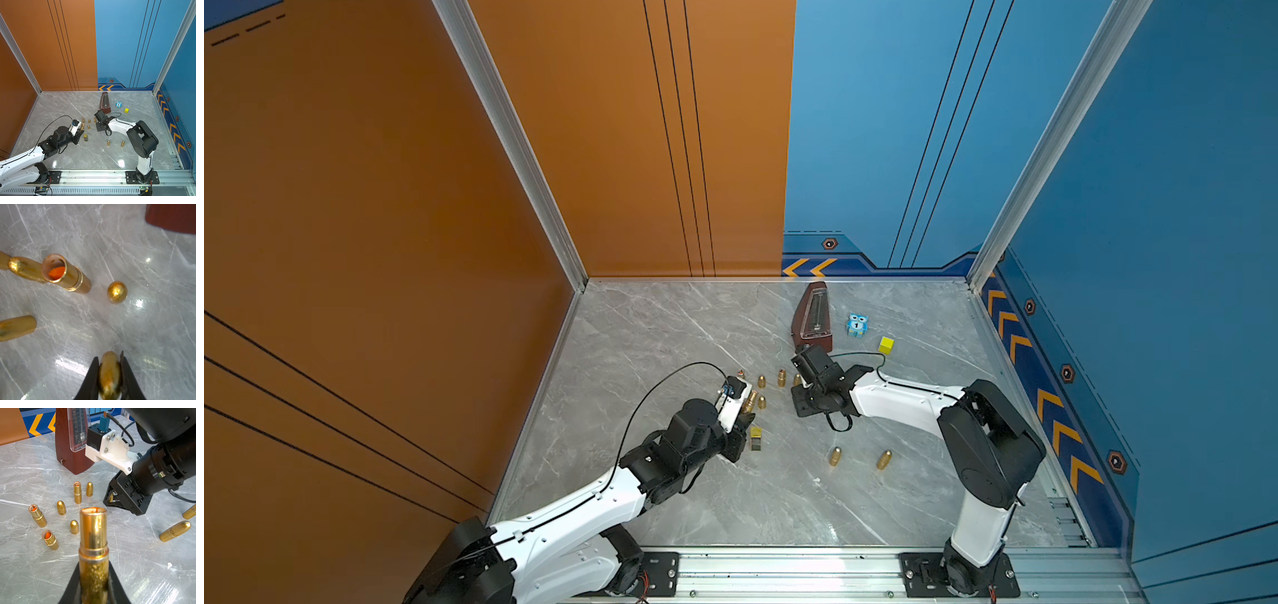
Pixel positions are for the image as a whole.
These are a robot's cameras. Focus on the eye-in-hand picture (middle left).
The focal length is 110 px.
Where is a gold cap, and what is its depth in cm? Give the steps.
Location: (110, 375)
Edges: (99, 375), (121, 375)
Span in the image = 121 − 99 = 22 px
Actual span ≈ 1.5 cm
Distance from the camera = focal length × actual span ÷ span in the image = 110 × 1.5 ÷ 22 = 7.5 cm
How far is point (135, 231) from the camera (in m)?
0.123
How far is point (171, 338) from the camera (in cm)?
11.5
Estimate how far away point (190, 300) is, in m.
0.116
